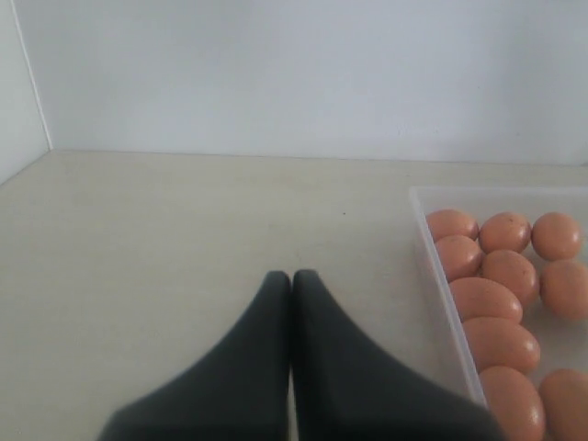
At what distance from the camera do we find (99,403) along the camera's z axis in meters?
0.32

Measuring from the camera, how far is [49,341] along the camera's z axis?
1.228 feet

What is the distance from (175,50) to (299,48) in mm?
174

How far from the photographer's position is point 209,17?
604 mm

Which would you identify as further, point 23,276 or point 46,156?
point 46,156

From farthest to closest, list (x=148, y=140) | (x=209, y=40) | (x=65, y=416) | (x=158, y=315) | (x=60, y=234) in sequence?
(x=148, y=140) → (x=209, y=40) → (x=60, y=234) → (x=158, y=315) → (x=65, y=416)

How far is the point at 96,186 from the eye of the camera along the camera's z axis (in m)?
0.62

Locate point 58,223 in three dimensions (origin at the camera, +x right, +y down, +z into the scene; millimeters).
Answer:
(-275, 28, 535)

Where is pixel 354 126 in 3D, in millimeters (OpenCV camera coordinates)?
(91, -109, 664)

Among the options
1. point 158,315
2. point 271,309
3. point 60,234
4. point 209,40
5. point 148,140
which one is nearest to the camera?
point 271,309

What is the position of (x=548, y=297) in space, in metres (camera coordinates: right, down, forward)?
(0.209, 0.079, 0.373)

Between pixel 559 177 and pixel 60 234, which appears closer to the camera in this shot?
pixel 60 234

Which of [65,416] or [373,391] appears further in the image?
[65,416]

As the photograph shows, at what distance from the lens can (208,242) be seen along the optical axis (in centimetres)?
49.4

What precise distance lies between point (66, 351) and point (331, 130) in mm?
447

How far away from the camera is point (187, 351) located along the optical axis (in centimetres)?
35.9

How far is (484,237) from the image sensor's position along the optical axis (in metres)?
0.42

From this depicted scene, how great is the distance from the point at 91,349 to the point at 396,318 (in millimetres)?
251

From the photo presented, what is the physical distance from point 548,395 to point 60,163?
67.8 cm

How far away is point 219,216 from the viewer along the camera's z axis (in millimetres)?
544

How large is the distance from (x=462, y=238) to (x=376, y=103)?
29.6 centimetres

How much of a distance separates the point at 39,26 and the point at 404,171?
1.816ft

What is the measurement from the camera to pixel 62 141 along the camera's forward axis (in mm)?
733
